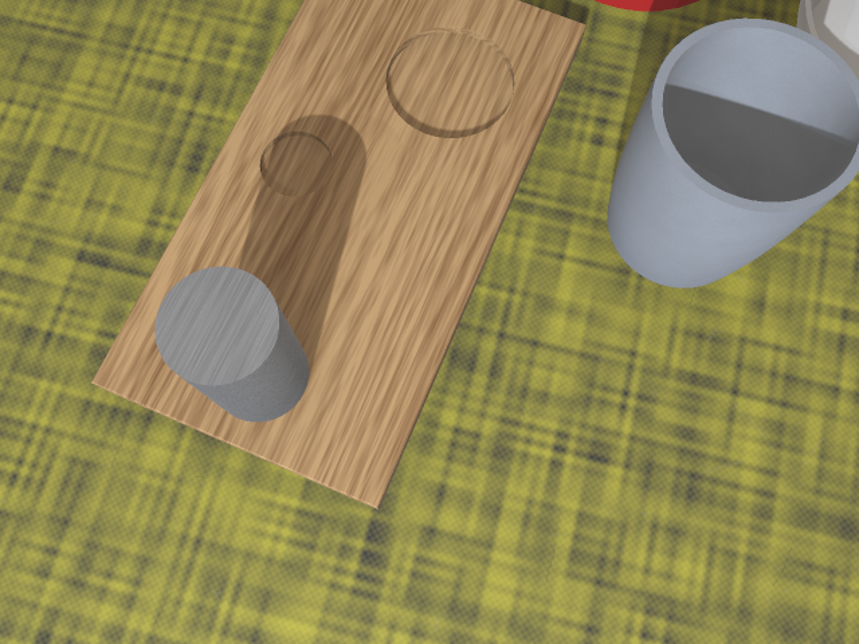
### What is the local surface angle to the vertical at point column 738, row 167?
around 7 degrees

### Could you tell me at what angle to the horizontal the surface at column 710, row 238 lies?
around 89 degrees

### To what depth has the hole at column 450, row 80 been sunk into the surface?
around 0.4cm

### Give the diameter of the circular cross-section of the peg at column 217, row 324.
around 3.5cm

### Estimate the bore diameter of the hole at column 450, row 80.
around 5.2cm

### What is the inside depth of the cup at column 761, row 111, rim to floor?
around 7.9cm

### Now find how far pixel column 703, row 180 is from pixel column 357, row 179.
around 13.3cm

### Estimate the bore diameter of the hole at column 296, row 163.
around 2.8cm

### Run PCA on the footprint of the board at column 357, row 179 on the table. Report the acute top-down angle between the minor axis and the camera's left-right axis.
around 21 degrees

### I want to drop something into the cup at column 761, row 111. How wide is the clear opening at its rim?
around 6.0cm

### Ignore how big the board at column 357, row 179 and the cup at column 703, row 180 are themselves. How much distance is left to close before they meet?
around 3.4cm

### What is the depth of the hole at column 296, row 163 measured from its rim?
around 0.3cm

